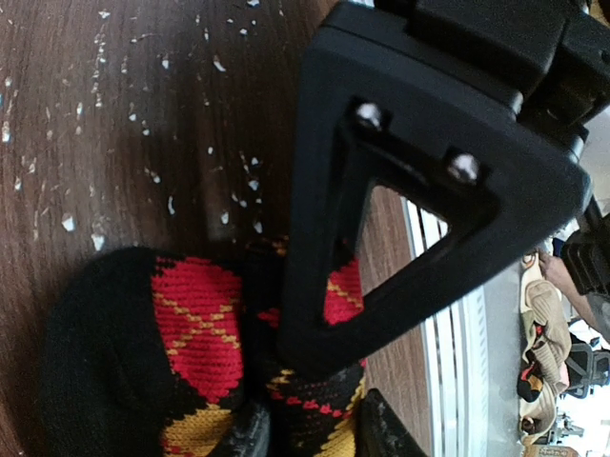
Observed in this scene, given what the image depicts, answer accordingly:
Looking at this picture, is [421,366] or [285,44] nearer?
[285,44]

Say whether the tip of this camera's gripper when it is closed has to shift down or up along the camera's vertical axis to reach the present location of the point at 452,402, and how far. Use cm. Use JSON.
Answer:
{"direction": "down", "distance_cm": 7.6}

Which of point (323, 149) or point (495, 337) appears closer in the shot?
point (323, 149)

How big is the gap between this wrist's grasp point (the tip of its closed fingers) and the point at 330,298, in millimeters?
39

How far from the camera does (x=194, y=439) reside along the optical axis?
71 mm

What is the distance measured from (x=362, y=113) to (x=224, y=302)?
58mm

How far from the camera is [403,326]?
0.221 ft

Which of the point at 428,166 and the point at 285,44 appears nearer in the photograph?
the point at 428,166

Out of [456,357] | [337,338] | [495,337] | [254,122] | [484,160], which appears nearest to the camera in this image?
[484,160]

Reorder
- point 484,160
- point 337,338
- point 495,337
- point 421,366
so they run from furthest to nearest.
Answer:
1. point 495,337
2. point 421,366
3. point 337,338
4. point 484,160

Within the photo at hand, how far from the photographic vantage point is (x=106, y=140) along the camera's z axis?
7.3 cm

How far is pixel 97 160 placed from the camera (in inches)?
2.81

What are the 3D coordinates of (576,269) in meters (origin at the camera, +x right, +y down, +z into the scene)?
(0.104, 0.013, 0.098)

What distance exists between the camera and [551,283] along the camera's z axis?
1.507 feet

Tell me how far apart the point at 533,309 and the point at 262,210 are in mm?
537

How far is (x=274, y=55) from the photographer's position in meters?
0.123

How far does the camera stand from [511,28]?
0.041 m

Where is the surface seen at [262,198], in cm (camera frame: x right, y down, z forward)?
(-1.8, -1.4, 11.1)

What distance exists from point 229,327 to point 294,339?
0.017m

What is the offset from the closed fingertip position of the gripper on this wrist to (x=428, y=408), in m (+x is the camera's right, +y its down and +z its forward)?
(0.076, 0.062, 0.093)

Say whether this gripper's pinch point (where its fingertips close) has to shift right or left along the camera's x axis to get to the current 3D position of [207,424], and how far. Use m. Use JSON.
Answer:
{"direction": "left", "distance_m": 0.029}

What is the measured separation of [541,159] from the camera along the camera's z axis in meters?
0.046

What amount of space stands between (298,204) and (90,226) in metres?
0.055

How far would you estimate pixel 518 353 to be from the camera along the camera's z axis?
0.421 meters

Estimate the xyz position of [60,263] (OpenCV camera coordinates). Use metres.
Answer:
(-0.063, 0.006, 0.062)

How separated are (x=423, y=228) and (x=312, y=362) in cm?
14.7

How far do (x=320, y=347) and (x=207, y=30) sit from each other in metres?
0.116
